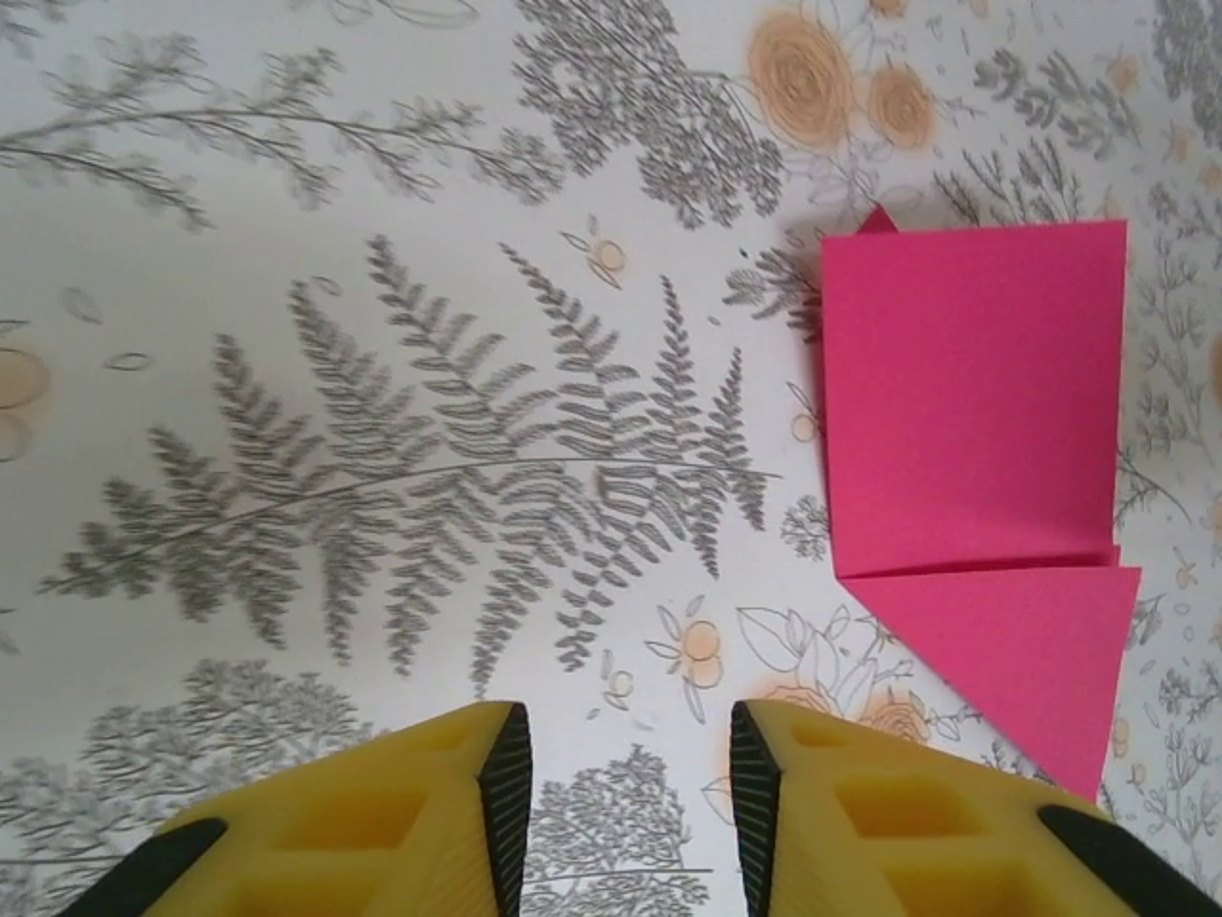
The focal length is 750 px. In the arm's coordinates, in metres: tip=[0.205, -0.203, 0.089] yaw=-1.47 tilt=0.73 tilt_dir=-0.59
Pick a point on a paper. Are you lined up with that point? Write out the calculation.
Paper: pixel (974, 440)
Where the gripper would land if it went straight down: (452, 649)
Offset right in the image ≈ 0.148 m
Offset up in the image ≈ 0.048 m
Image right, in the arm's axes = (cos(yaw), sin(yaw)) = (cos(-1.47), sin(-1.47)) = (0.101, -0.995)
Image up, in the arm's axes = (-sin(yaw), cos(yaw)) = (0.995, 0.101)
Move = offset right × image right + offset up × image up = 0.148 × (0.101, -0.995) + 0.048 × (0.995, 0.101) = (0.063, -0.142) m
New position = tip + move = (0.205, -0.203) + (0.063, -0.142) = (0.268, -0.345) m
Length of the move = √(0.063² + (-0.142)²) = 0.155 m
Lined up (within 0.02 m)? 0.155 ≥ 0.02, so no
